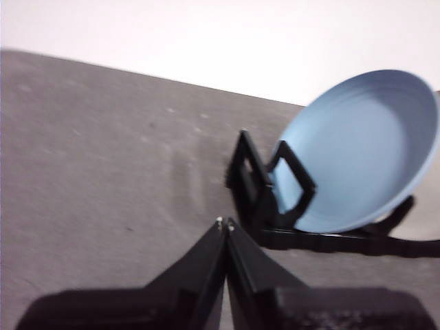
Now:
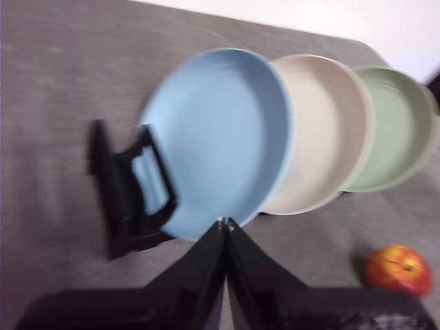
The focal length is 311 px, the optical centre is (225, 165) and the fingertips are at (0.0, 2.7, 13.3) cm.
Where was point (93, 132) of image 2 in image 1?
[238, 141]
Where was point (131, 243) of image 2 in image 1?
[265, 234]
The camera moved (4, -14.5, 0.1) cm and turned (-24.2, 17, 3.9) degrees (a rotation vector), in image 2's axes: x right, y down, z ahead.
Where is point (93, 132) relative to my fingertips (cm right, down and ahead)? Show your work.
In image 1: (238, 141)
Lens distortion: small
Corrected for the turn = (238, 141) rotated by (24.2, -17, -3.9) degrees = (131, -7)
Parallax in y = -7 - 132 = -139 px
Pixels from centre = -7 - 165 = -172 px
Depth = (focal length * move down - pixels from centre * move ahead) / parallax = (311 * (-14.5) - (-172) * 0.1) / (-139) = (-4509.5 - (-17.2)) / (-139) = -4492.3 / (-139) = 32.3 cm
Right of the camera: about -13.5 cm
Down from the camera: about -3.4 cm
Offset = (right, down, depth) - fingertips = (-13.5, -3.4, 32.3) - (0.0, 2.7, 13.3) = (-13.5, -6.1, 19.0) cm
Would closing now pinch that exact spot? no
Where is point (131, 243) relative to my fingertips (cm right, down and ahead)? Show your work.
In image 1: (265, 234)
Lens distortion: small
Corrected for the turn = (265, 234) rotated by (24.2, -17, -3.9) degrees = (171, 100)
Parallax in y = 100 - 243 = -143 px
Pixels from centre = 100 - 165 = -65 px
Depth = (focal length * move down - pixels from centre * move ahead) / parallax = (311 * (-14.5) - (-65) * 0.1) / (-143) = (-4509.5 - (-6.5)) / (-143) = -4503 / (-143) = 31.5 cm
Right of the camera = (x - centre x) * depth / focal length = (131 - 225) * 31.5 / 311 = -9.5 cm
Down from the camera = (y - centre y) * depth / focal length = (243 - 165) * 31.5 / 311 = 7.9 cm
Offset = (right, down, depth) - fingertips = (-9.5, 7.9, 31.5) - (0.0, 2.7, 13.3) = (-9.5, 5.2, 18.2) cm
Would closing now pinch that exact spot? no
